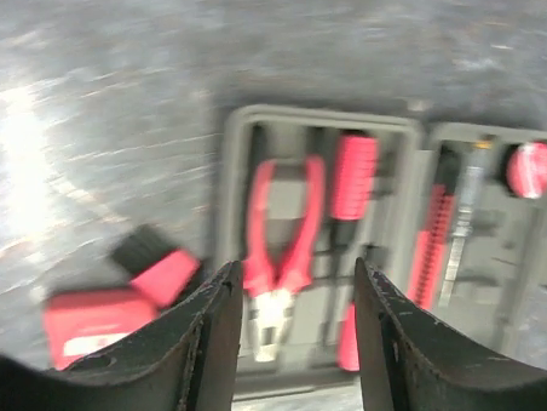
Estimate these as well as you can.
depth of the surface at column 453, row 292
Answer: ~35.6 centimetres
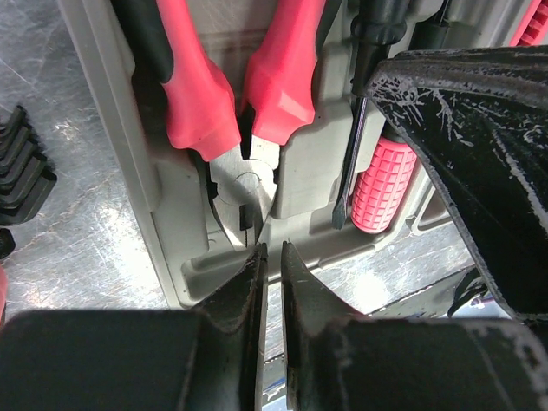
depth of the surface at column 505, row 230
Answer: ~9.0 centimetres
